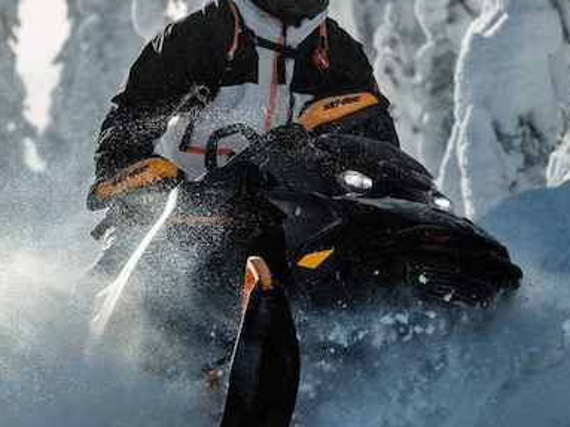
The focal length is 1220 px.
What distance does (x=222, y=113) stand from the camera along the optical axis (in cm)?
558

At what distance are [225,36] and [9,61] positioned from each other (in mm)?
35950

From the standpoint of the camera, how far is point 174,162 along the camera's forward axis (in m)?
5.39

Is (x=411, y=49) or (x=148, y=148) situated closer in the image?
(x=148, y=148)

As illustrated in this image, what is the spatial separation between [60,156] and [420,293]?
3177 cm

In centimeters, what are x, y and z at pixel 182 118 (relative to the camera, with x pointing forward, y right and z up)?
(546, -46, 43)

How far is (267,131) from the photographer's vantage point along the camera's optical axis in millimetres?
5084

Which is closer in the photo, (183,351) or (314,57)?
(183,351)

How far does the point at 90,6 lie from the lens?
32495mm

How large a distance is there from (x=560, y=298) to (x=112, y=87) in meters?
27.0

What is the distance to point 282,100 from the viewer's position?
18.6 feet

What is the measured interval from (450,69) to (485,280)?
17.8m

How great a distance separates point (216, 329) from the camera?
15.3 ft

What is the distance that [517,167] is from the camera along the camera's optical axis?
15812mm

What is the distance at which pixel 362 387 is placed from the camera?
4.67 meters

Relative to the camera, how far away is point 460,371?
4.72 m

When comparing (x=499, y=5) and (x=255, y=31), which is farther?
(x=499, y=5)

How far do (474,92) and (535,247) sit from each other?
9.39m

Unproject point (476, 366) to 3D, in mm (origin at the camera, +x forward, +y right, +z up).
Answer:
(4757, 735, -589)

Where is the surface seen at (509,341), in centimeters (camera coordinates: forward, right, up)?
(482, 87, -50)

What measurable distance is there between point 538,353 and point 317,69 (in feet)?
5.77

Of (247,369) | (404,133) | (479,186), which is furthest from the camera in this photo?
(404,133)

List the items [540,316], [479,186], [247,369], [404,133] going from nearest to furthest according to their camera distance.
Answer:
1. [247,369]
2. [540,316]
3. [479,186]
4. [404,133]
